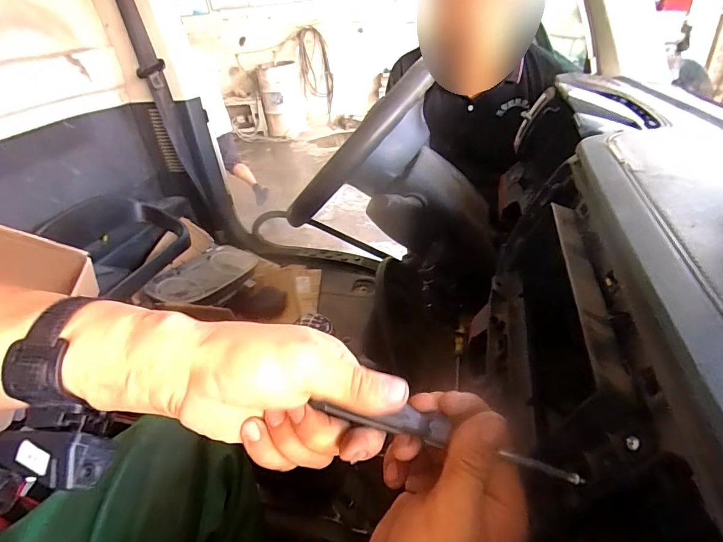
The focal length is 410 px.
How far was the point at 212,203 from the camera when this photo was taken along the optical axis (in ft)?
3.84

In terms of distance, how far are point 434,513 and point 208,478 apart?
0.923 feet

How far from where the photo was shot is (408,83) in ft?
1.72

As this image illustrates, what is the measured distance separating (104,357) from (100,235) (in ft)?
2.81

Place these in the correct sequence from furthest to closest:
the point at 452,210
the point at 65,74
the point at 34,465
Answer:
the point at 65,74, the point at 452,210, the point at 34,465

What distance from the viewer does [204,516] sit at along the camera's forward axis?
37.9 centimetres

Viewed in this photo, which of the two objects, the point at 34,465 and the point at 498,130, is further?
the point at 498,130

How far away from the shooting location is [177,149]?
3.561 feet

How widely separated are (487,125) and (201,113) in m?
0.72

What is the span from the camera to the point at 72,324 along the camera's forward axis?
0.24 metres

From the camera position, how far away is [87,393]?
244mm

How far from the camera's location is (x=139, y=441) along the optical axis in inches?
16.42

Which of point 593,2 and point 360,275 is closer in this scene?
point 593,2

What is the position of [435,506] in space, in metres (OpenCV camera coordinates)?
(0.037, 0.119, 0.207)

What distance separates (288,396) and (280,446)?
0.133 ft

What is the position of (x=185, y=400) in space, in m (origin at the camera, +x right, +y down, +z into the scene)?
(-0.097, 0.071, 0.225)

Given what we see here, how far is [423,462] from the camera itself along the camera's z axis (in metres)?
0.27

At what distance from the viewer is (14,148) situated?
84.3 centimetres

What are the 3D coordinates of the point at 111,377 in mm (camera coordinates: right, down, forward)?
(-144, 61, 237)

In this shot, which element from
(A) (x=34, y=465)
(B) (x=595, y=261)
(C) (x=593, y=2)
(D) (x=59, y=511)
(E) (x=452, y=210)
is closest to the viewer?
(A) (x=34, y=465)

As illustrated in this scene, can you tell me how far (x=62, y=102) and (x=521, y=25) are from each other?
1.35 metres

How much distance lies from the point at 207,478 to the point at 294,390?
26.1 centimetres

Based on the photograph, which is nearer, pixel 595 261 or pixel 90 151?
pixel 595 261
